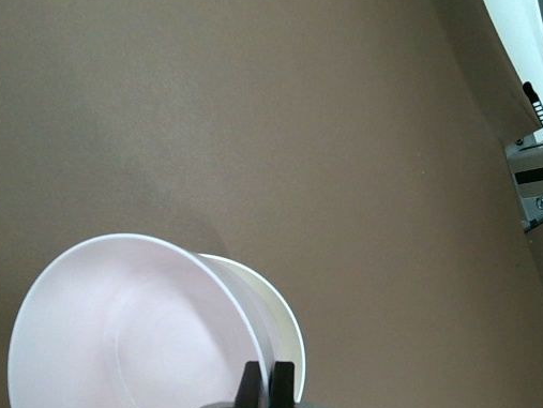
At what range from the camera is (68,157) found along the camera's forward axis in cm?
25.0

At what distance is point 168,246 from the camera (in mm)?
149

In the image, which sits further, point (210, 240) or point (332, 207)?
point (332, 207)

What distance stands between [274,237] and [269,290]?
0.04 meters

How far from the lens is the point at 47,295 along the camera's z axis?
0.17 m

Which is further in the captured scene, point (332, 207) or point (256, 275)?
point (332, 207)

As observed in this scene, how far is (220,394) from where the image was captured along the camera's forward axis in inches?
7.59

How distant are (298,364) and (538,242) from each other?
0.24 meters

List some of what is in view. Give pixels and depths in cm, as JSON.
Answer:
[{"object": "pale pink bowl", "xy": [132, 343], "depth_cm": 19.6}, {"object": "white bowl", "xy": [281, 321], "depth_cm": 26.7}]

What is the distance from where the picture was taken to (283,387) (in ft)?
0.44

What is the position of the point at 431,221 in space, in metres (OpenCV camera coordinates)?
(0.125, 0.014, 0.317)

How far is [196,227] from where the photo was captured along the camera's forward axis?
0.27m

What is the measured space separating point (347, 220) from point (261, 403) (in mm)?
181

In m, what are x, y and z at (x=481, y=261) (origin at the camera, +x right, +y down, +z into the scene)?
(0.172, 0.047, 0.328)

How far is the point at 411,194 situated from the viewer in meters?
0.32

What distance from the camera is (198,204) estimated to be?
26.9 cm

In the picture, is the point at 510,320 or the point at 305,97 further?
the point at 510,320

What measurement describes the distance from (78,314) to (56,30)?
0.17 meters
